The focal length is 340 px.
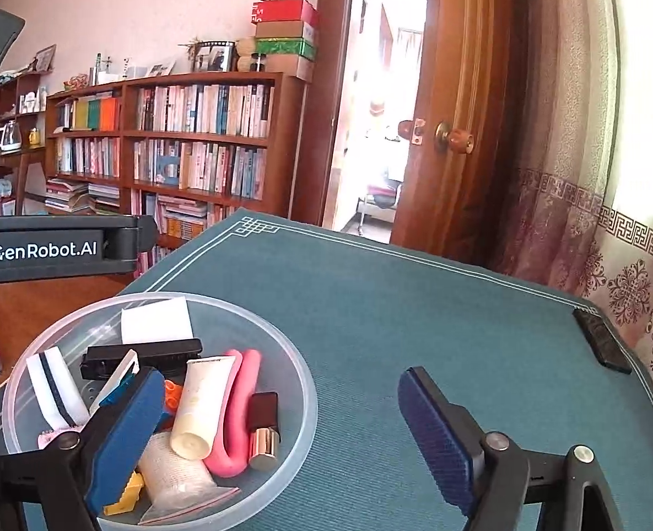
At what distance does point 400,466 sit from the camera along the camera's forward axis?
20.4cm

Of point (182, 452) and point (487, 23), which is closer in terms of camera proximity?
point (182, 452)

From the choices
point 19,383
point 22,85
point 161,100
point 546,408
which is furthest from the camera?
point 22,85

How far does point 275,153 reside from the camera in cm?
116.9

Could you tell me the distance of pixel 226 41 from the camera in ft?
3.85

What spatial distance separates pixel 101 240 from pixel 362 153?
3334 mm

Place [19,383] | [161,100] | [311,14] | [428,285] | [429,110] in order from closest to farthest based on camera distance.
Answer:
1. [19,383]
2. [428,285]
3. [429,110]
4. [311,14]
5. [161,100]

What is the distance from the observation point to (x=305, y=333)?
1.066 feet

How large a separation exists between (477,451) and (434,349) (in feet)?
0.93

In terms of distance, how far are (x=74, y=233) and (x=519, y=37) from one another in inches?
49.83

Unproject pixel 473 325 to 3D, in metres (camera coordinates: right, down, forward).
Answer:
(0.186, 0.072, 0.394)

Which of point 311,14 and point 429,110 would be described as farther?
point 311,14

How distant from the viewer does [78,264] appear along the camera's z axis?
3.73 inches

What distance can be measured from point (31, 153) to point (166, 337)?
7.197 ft

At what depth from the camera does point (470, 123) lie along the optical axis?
0.77m

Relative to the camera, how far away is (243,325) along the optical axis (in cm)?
27.6

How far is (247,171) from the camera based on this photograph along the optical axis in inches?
50.65

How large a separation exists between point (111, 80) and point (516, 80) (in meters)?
1.90

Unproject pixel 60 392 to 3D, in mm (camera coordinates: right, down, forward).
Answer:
(-157, 76, 145)

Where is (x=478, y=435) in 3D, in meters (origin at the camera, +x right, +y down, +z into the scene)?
(0.041, 0.043, 0.075)

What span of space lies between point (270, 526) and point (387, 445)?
4.11 inches

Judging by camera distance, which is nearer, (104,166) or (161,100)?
(161,100)

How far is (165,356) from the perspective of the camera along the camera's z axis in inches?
8.83
